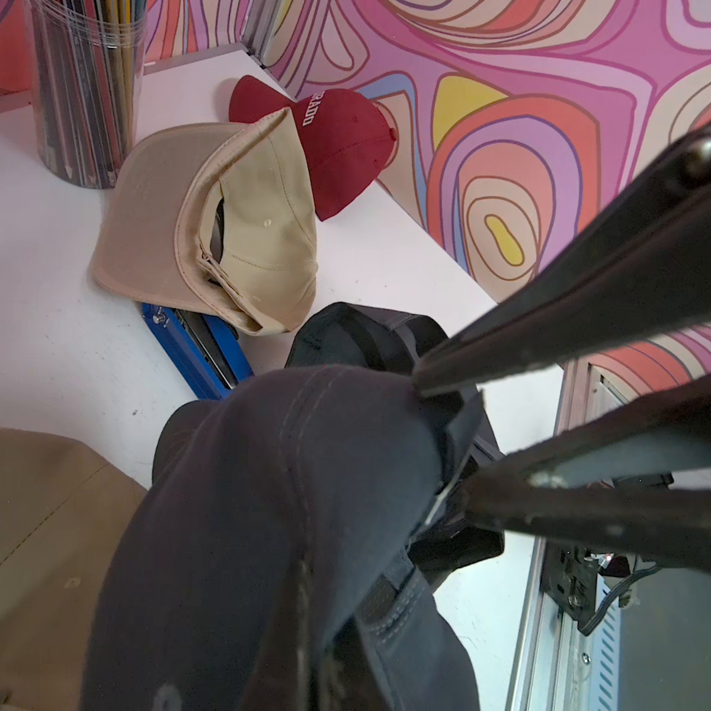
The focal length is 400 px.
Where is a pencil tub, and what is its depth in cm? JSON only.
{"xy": [86, 35], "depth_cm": 28.8}
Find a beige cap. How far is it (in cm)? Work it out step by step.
Location: (200, 166)
Edge pixels: (95, 252), (314, 215)
Size in pixels = sqrt((314 - 95)^2 + (252 - 215)^2) = 222 px
Real size: about 22.3 cm
Depth = focal length * real size / size in pixels = 400 * 22.3 / 222 = 40.2 cm
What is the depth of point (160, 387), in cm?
34.2
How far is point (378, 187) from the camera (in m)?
0.628
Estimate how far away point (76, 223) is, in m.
0.374
